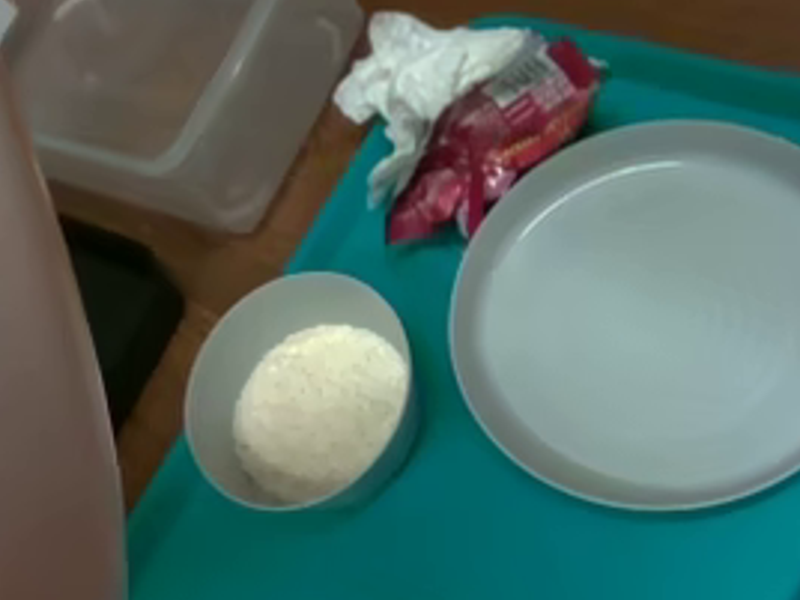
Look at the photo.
Query: After spinning the image a full circle, would the white plate at 676,300 lie left or right of centre?
Result: Right
Query: To tow the white plate at 676,300 toward the nearer side edge of the picture, do you pull it right?
Result: Yes
